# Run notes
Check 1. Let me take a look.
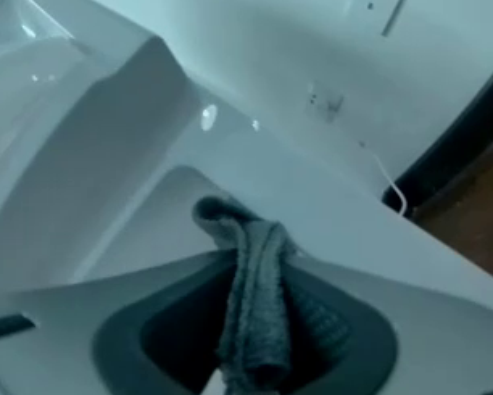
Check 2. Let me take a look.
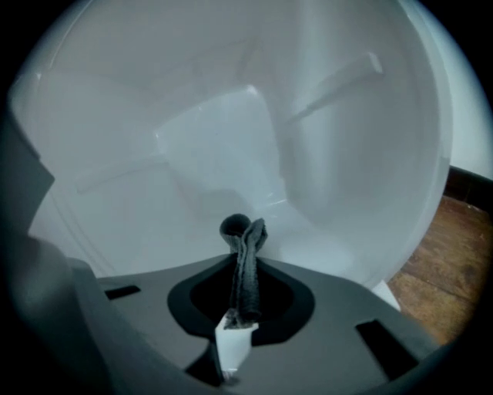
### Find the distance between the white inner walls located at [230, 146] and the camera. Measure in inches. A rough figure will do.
6 inches.

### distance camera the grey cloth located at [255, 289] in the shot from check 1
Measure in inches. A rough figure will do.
4 inches.

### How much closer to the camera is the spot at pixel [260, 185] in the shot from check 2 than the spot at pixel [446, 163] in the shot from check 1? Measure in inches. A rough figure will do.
11 inches.

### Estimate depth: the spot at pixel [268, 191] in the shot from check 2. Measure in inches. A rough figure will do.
7 inches.

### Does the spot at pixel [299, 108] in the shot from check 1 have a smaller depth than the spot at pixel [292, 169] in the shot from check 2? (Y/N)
N.

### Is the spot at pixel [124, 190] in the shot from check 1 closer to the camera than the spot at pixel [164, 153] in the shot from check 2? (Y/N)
Y.

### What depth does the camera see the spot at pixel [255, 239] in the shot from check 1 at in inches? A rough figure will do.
4 inches.

